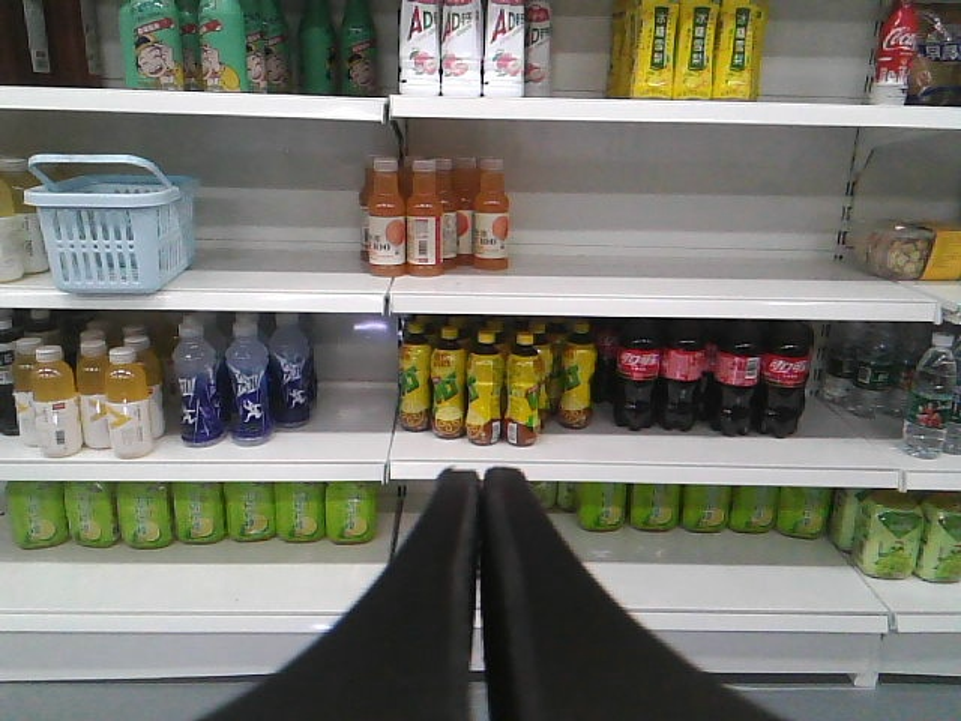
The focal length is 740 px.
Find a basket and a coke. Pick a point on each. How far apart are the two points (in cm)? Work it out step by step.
Basket: at (117, 232), depth: about 108.5 cm
Coke: at (638, 344), depth: about 135.2 cm
Offset in the image plane: about 83.0 cm
Depth offset = 135.2 - 108.5 = 26.7 cm
Distance = sqrt(offset in the image plane^2 + depth offset^2) = sqrt(83.0^2 + 26.7^2) = 87.2 cm
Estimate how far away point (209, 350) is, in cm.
127.3
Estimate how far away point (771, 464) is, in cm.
128.9
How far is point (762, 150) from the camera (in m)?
1.452
